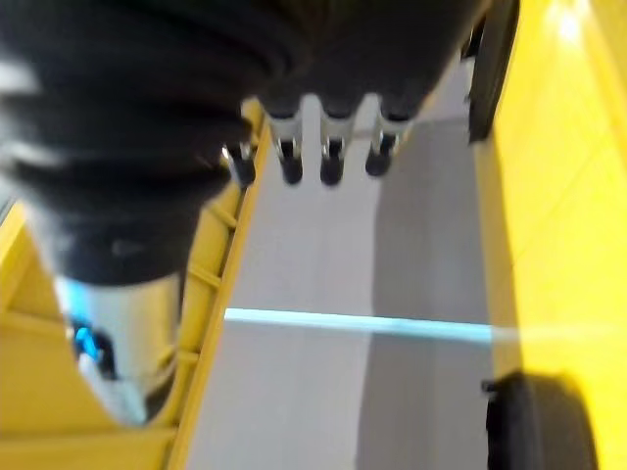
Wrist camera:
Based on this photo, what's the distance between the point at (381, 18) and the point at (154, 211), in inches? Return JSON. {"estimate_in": 3.1}
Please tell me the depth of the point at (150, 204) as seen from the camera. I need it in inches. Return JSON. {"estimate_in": 2.3}
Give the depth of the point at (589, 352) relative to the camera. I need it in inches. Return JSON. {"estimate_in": 9.0}
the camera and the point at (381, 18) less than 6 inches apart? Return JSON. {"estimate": true}
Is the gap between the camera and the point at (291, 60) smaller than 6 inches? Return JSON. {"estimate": true}
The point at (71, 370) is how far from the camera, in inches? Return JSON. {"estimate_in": 8.3}
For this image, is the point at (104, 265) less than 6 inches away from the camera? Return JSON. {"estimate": true}
